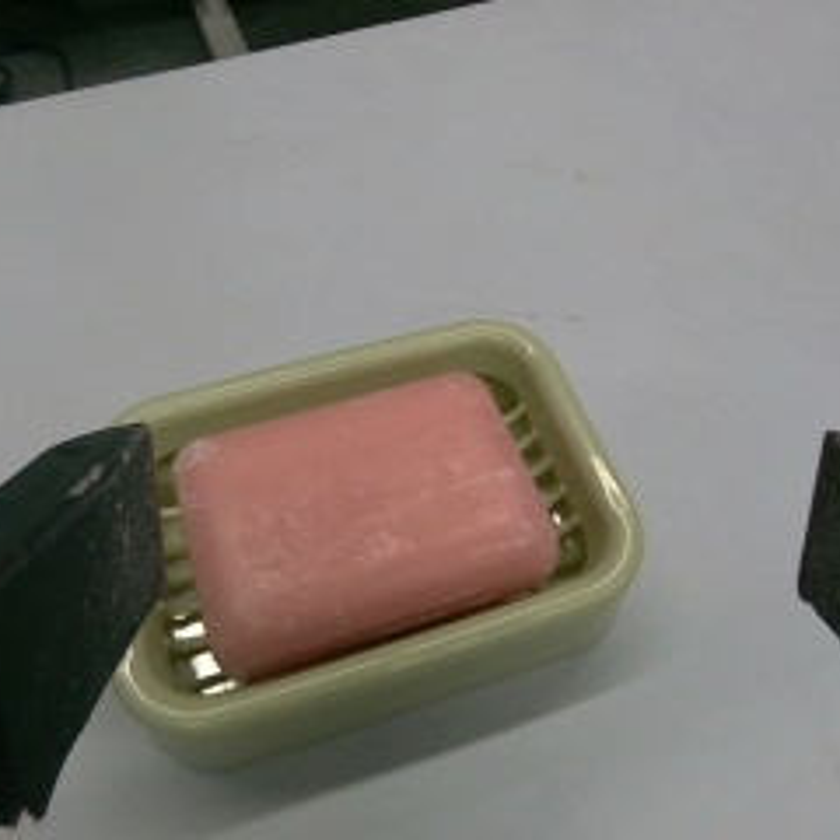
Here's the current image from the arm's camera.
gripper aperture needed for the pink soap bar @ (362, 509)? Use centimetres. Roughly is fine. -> 5
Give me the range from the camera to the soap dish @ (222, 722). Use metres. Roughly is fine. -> 0.15
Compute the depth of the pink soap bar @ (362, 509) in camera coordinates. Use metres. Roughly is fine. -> 0.16
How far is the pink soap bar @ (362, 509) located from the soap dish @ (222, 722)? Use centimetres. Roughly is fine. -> 5
